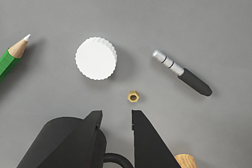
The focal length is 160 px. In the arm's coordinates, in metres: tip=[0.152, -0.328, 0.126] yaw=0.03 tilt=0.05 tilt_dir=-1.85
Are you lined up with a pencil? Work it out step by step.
Pencil: at (1, 69)
Spot straight below the gripper: (121, 81)
Gap right in the image ≈ -0.094 m
Gap up in the image ≈ 0.017 m
Image right, in the arm's axes = (cos(yaw), sin(yaw)) = (cos(0.03), sin(0.03)) = (1.000, 0.030)
Image up, in the arm's axes = (-sin(yaw), cos(yaw)) = (-0.030, 1.000)
Move = gap right × image right + gap up × image up = -0.094 × (1.000, 0.030) + 0.017 × (-0.030, 1.000) = (-0.095, 0.014) m
Target = tip + move = (0.152, -0.328) + (-0.095, 0.014) = (0.057, -0.314) m
Distance to move = √((-0.095)² + 0.014²) = 0.096 m
Lined up (within 0.02 m)? 0.096 ≥ 0.02, so no
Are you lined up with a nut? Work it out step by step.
Nut: at (134, 98)
Spot straight below the gripper: (121, 81)
Gap right in the image ≈ 0.011 m
Gap up in the image ≈ -0.017 m
Image right, in the arm's axes = (cos(yaw), sin(yaw)) = (cos(0.03), sin(0.03)) = (1.000, 0.030)
Image up, in the arm's axes = (-sin(yaw), cos(yaw)) = (-0.030, 1.000)
Move = gap right × image right + gap up × image up = 0.011 × (1.000, 0.030) + (-0.017) × (-0.030, 1.000) = (0.012, -0.017) m
Target = tip + move = (0.152, -0.328) + (0.012, -0.017) = (0.164, -0.345) m
Distance to move = √(0.012² + (-0.017)²) = 0.021 m
Lined up (within 0.02 m)? 0.021 ≥ 0.02, so no
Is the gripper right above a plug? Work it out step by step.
Plug: at (183, 74)
Spot straight below the gripper: (121, 81)
Gap right in the image ≈ 0.051 m
Gap up in the image ≈ 0.010 m
Image right, in the arm's axes = (cos(yaw), sin(yaw)) = (cos(0.03), sin(0.03)) = (1.000, 0.030)
Image up, in the arm's axes = (-sin(yaw), cos(yaw)) = (-0.030, 1.000)
Move = gap right × image right + gap up × image up = 0.051 × (1.000, 0.030) + 0.010 × (-0.030, 1.000) = (0.051, 0.012) m
Target = tip + move = (0.152, -0.328) + (0.051, 0.012) = (0.203, -0.316) m
Distance to move = √(0.051² + 0.012²) = 0.052 m
Lined up (within 0.02 m)? 0.052 ≥ 0.02, so no
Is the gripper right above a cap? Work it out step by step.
Cap: at (96, 58)
Spot straight below the gripper: (121, 81)
Gap right in the image ≈ -0.017 m
Gap up in the image ≈ 0.026 m
Image right, in the arm's axes = (cos(yaw), sin(yaw)) = (cos(0.03), sin(0.03)) = (1.000, 0.030)
Image up, in the arm's axes = (-sin(yaw), cos(yaw)) = (-0.030, 1.000)
Move = gap right × image right + gap up × image up = -0.017 × (1.000, 0.030) + 0.026 × (-0.030, 1.000) = (-0.018, 0.025) m
Target = tip + move = (0.152, -0.328) + (-0.018, 0.025) = (0.134, -0.303) m
Distance to move = √((-0.018)² + 0.025²) = 0.031 m
Lined up (within 0.02 m)? 0.031 ≥ 0.02, so no
